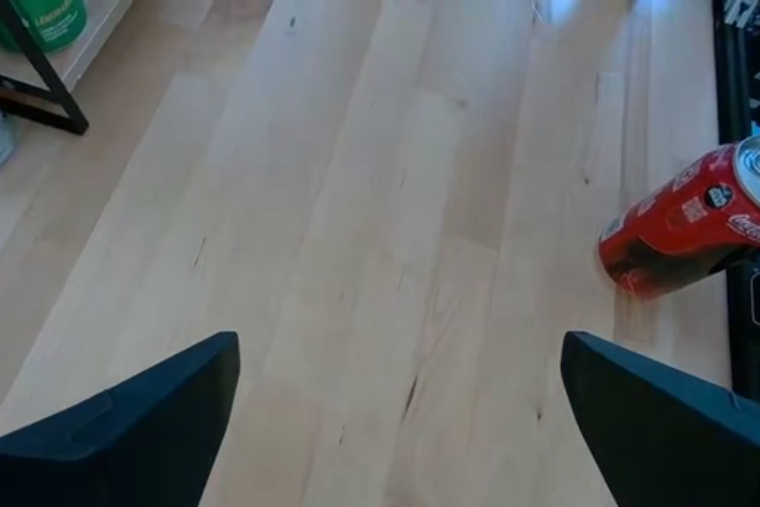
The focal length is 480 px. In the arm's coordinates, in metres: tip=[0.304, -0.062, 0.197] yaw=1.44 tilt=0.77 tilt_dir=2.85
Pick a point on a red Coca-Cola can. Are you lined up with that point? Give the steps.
Red Coca-Cola can: pixel (732, 207)
Spot straight below the gripper: (320, 427)
Gap right in the image ≈ 0.213 m
Gap up in the image ≈ 0.105 m
Image right, in the arm's axes = (cos(yaw), sin(yaw)) = (cos(1.44), sin(1.44)) = (0.130, 0.991)
Image up, in the arm's axes = (-sin(yaw), cos(yaw)) = (-0.991, 0.130)
Move = gap right × image right + gap up × image up = 0.213 × (0.130, 0.991) + 0.105 × (-0.991, 0.130) = (-0.076, 0.225) m
New position = tip + move = (0.304, -0.062) + (-0.076, 0.225) = (0.228, 0.163) m
Distance to move = √((-0.076)² + 0.225²) = 0.237 m
Lined up (within 0.02 m)? 0.237 ≥ 0.02, so no
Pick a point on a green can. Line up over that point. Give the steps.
Green can: pixel (56, 34)
Spot straight below the gripper: (320, 427)
Gap right in the image ≈ -0.179 m
Gap up in the image ≈ 0.230 m
Image right, in the arm's axes = (cos(yaw), sin(yaw)) = (cos(1.44), sin(1.44)) = (0.130, 0.991)
Image up, in the arm's axes = (-sin(yaw), cos(yaw)) = (-0.991, 0.130)
Move = gap right × image right + gap up × image up = -0.179 × (0.130, 0.991) + 0.230 × (-0.991, 0.130) = (-0.251, -0.147) m
New position = tip + move = (0.304, -0.062) + (-0.251, -0.147) = (0.053, -0.209) m
Distance to move = √((-0.251)² + (-0.147)²) = 0.291 m
Lined up before the move (within 0.02 m)? 0.291 ≥ 0.02, so no
